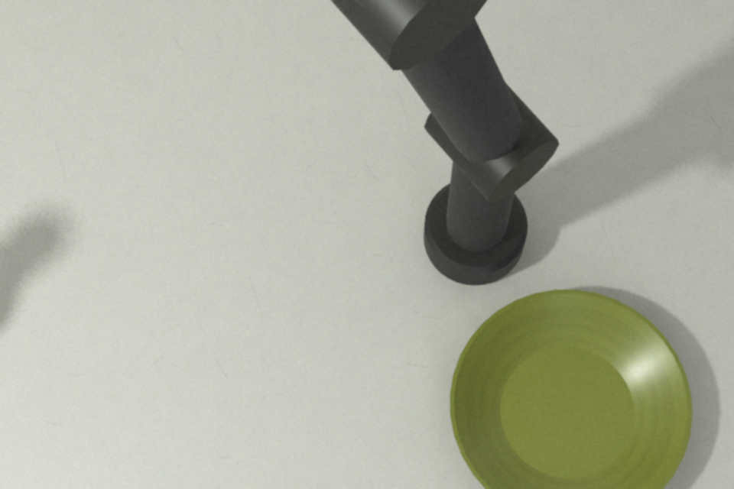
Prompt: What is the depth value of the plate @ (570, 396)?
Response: 105.3 cm

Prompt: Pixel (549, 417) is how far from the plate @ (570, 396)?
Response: 2.1 cm

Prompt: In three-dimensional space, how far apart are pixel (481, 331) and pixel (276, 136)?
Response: 21.7 cm

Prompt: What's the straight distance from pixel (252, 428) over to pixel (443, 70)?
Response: 43.3 cm

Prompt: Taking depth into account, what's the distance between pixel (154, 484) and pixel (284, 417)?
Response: 10.1 cm

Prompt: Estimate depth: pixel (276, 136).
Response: 112.2 cm

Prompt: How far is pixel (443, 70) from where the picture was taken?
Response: 69.1 cm

